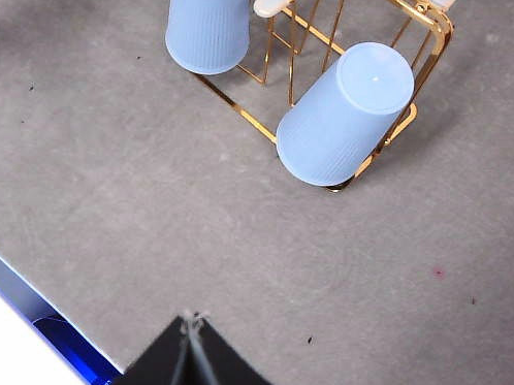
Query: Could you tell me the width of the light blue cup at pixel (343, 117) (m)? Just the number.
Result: 0.066
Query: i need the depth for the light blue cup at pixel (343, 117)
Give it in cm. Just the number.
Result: 33.0
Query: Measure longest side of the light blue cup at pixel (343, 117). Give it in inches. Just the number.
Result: 5.0
